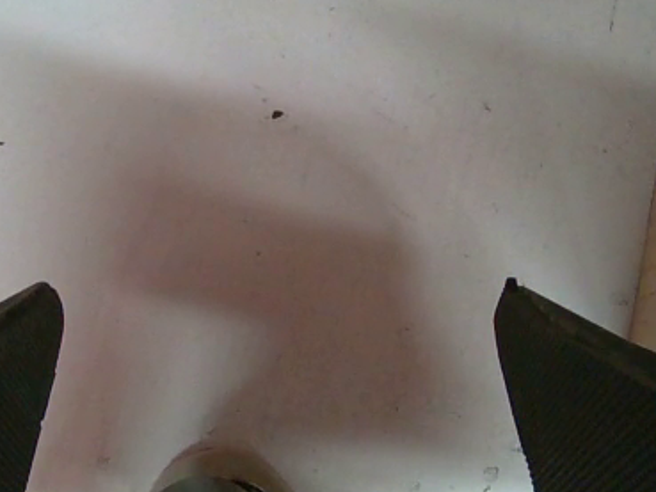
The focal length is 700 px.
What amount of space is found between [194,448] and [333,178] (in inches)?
3.16

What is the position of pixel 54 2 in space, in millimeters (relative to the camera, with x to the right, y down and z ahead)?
(-83, -74, 204)

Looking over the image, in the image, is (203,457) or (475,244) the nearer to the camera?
(203,457)

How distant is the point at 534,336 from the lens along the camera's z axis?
0.13m

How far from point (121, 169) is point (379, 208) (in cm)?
7.2

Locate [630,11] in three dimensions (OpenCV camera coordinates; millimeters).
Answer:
(94, -74, 220)

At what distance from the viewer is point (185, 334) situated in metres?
0.18

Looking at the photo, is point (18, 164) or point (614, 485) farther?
point (18, 164)

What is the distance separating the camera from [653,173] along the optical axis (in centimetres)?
20.5

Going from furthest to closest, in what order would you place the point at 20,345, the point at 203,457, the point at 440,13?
the point at 440,13 > the point at 203,457 > the point at 20,345

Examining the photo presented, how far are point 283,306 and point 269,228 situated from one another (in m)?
0.02

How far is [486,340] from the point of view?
187mm

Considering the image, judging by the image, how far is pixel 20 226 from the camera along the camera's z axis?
184 millimetres

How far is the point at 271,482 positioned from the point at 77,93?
0.393 feet

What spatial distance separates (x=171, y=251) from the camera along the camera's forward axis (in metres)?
0.18

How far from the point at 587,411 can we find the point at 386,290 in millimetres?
84

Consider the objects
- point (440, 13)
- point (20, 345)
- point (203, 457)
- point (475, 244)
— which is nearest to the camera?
point (20, 345)

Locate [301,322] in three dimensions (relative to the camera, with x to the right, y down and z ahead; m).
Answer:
(-0.007, 0.020, 0.183)

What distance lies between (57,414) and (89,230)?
4.8cm

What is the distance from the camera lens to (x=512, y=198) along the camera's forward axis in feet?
0.65

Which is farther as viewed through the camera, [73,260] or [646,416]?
[73,260]

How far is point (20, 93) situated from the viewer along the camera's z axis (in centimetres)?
19.5

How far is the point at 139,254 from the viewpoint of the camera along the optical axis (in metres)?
0.18
